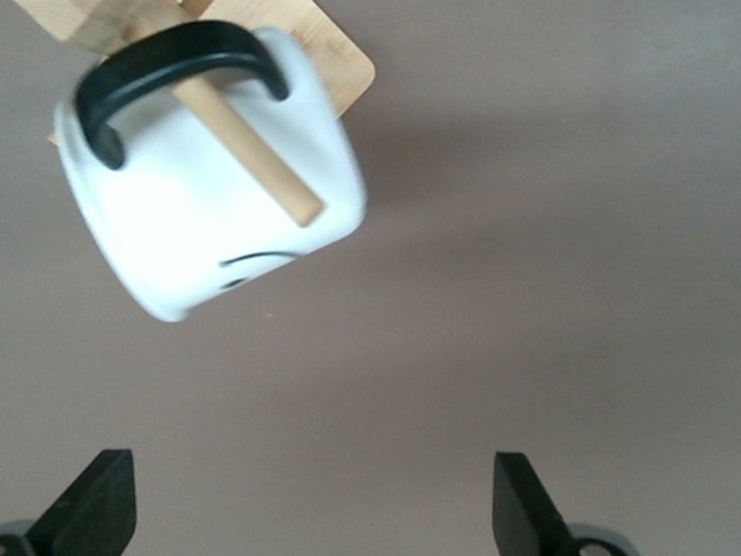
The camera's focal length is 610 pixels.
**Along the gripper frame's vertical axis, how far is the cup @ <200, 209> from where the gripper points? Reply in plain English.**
Move 7.4 cm up.

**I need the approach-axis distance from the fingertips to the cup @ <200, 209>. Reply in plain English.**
It's 4.6 cm.

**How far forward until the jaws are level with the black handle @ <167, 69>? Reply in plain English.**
1.6 cm forward.

